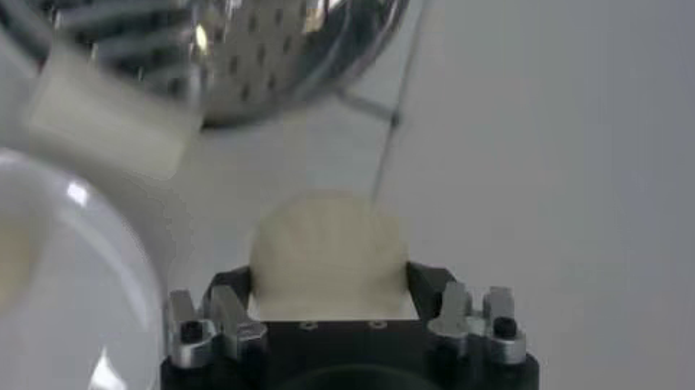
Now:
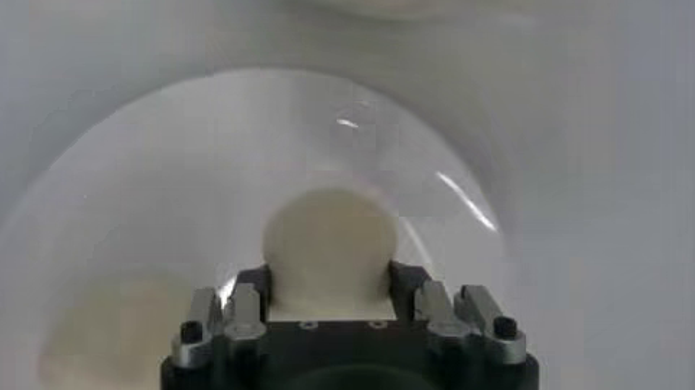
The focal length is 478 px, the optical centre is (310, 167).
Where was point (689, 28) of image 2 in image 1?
[354, 190]
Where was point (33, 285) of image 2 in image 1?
out of view
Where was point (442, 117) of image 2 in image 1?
[146, 210]
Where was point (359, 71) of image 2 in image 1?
[89, 164]
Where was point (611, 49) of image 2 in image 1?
[292, 191]
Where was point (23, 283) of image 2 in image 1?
out of view
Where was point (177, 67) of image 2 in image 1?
out of view
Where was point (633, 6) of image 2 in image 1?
[316, 166]
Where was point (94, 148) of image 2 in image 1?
out of view
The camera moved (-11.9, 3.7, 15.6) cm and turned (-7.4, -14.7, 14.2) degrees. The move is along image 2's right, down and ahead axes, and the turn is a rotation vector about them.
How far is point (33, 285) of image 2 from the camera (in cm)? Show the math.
In image 1: out of view, so can't triangulate
Depth by eye ≈ 23.6 cm
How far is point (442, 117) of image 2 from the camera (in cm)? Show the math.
In image 1: (146, 210)
Lens distortion: small
With the camera's turn undone = (146, 210) rotated by (7.4, 14.7, -14.2) degrees = (281, 170)
Shift in x = 281 - 442 = -161 px
Pixels from centre = 281 - 310 = -29 px
Depth = (focal length × move right - pixels from centre × move ahead) / shift = (478 × (-11.9) - (-29) × 15.6) / (-161) = (-5688.2 - (-452.4)) / (-161) = -5235.8 / (-161) = 32.5 cm
